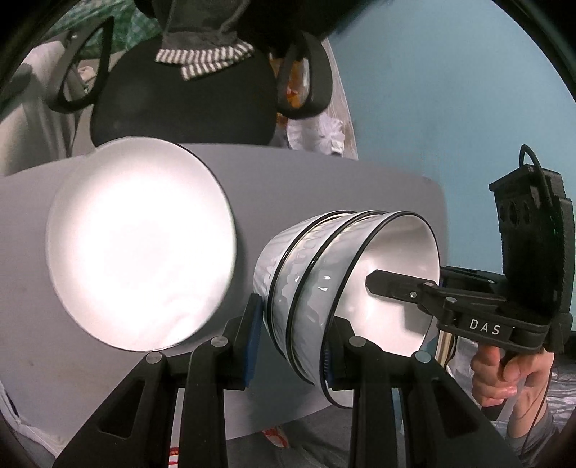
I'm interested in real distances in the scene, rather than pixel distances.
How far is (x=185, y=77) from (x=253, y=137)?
0.238 m

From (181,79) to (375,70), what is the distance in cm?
57.2

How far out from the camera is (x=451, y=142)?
37.2 centimetres

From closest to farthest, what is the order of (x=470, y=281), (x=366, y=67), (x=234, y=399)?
(x=470, y=281)
(x=234, y=399)
(x=366, y=67)

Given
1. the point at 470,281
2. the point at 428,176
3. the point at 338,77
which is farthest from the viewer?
the point at 338,77

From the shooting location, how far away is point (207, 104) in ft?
1.321

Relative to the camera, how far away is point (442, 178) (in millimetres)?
420

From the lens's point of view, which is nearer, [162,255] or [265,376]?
[162,255]

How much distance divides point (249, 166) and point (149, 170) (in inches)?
4.16

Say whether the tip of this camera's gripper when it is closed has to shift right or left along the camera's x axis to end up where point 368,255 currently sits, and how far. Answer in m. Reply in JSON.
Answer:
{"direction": "right", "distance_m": 0.063}

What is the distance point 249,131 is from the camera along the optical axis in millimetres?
449

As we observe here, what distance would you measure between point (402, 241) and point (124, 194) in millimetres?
229

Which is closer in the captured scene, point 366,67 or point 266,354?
point 266,354

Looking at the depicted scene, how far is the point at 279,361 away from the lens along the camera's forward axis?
0.793ft

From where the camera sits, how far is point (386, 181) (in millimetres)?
326

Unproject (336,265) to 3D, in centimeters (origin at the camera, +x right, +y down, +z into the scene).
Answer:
(1.9, 0.9, 8.4)

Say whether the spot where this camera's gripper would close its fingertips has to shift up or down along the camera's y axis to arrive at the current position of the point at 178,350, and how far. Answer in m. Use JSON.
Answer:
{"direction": "down", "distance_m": 0.076}

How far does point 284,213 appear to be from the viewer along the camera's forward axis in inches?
9.65

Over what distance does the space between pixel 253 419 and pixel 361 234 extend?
288 millimetres

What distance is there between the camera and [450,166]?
1.283 ft

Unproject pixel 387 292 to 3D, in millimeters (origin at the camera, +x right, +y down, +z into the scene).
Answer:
(72, 35, 144)

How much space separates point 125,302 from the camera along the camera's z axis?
0.161m

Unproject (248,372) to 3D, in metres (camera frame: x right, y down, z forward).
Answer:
(-0.014, 0.046, 0.068)

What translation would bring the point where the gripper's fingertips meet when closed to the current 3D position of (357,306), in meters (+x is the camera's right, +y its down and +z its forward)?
(0.058, 0.017, 0.039)

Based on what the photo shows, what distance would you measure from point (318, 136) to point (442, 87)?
0.428 metres

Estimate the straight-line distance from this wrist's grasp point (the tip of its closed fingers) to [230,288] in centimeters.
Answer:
10.6

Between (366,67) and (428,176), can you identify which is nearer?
(428,176)
